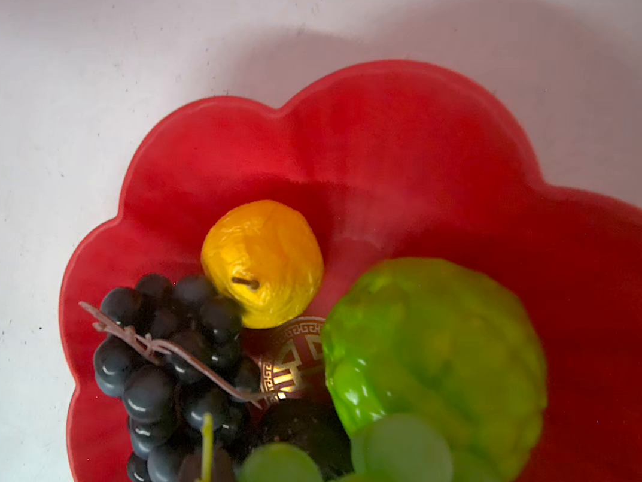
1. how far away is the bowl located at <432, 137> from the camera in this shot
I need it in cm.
15.6 cm
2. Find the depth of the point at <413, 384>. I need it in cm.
13.1 cm
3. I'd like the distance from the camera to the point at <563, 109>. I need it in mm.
185 mm
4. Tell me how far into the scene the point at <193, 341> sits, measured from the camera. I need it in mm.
140 mm
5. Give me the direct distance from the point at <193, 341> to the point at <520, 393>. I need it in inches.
4.0 in
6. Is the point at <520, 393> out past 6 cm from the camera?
yes
